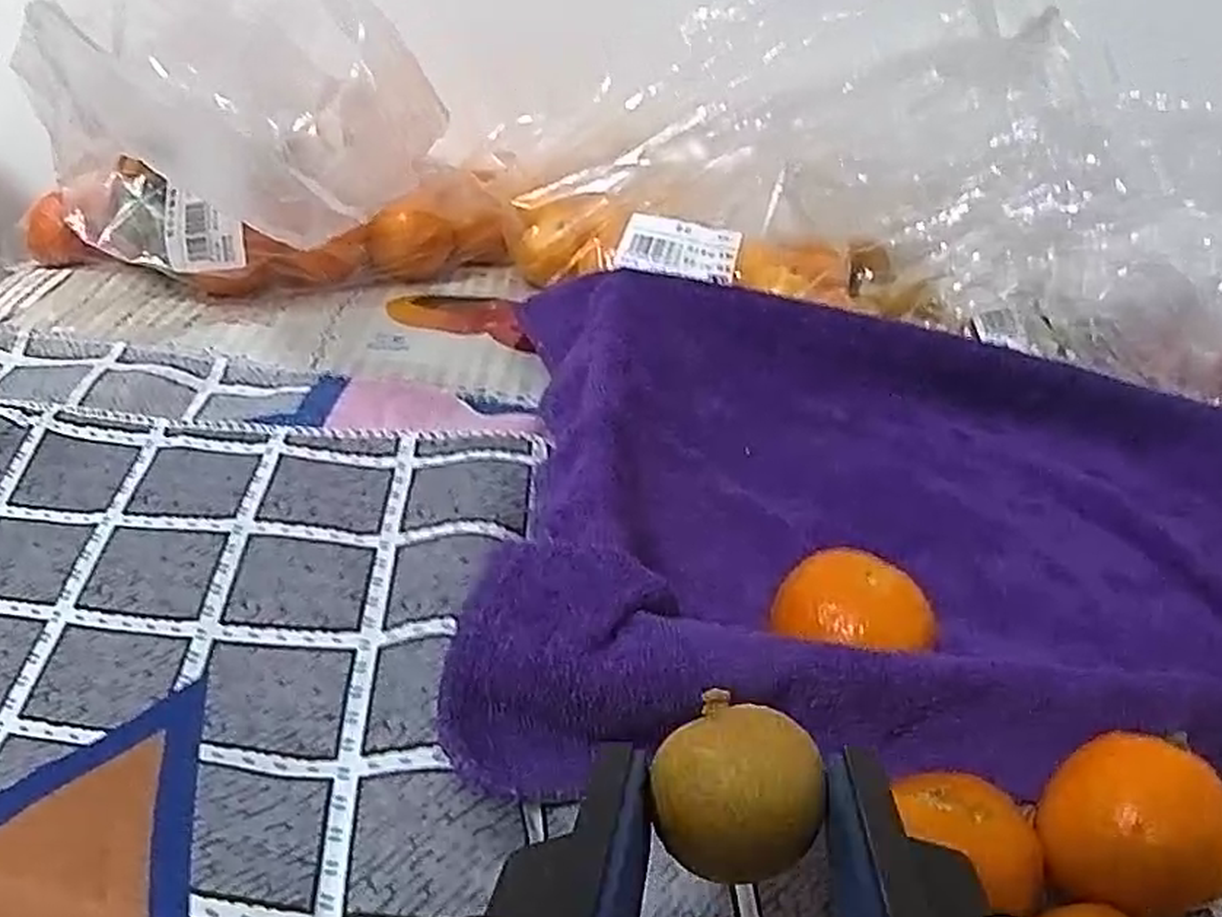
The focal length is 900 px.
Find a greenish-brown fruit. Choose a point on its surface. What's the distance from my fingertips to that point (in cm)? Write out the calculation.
Where the fingertips would meet: at (731, 776), depth ≈ 13.1 cm
Greenish-brown fruit: at (737, 777), depth ≈ 11.1 cm
Forward = object depth − fingertip depth = 11.1 − 13.1 = -2.0 cm
Right of the fingertips ≈ 0.1 cm
Down from the fingertips ≈ -0.5 cm
Distance = √(forward² + right² + down²) = √((-2.0)² + 0.1² + (-0.5)²) = 2.1 cm
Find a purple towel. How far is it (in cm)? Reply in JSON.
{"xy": [1094, 534], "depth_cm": 32.2}
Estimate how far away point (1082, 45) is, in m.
0.435
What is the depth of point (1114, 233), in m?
0.380
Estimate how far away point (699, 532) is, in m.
0.257
